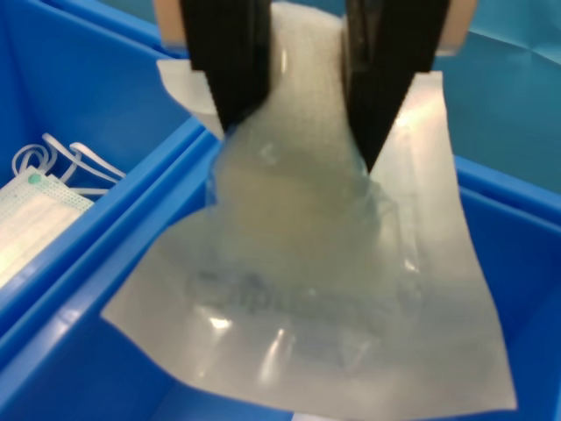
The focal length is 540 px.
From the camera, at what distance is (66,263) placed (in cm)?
16.5

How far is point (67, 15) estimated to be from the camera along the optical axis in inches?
10.10

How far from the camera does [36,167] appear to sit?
13.14 inches

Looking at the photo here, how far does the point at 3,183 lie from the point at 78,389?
7.34 inches

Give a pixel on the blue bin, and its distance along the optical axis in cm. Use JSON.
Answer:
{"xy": [526, 262], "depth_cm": 21.0}

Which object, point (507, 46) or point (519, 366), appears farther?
point (507, 46)

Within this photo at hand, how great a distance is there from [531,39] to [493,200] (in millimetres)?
178

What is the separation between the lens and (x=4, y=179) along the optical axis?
320 millimetres

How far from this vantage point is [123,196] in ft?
0.60

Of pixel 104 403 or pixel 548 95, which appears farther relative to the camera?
pixel 548 95

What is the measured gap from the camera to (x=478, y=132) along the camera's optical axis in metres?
0.37

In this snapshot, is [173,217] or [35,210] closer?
[173,217]

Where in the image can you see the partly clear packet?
(324,289)

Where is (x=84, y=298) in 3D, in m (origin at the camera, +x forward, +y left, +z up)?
(0.163, 0.059, -0.027)

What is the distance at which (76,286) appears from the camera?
164 mm

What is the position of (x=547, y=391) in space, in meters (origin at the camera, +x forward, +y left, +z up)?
(0.180, -0.087, -0.060)

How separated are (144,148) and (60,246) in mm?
133

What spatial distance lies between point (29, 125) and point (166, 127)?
0.325 feet

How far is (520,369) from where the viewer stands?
0.21 meters
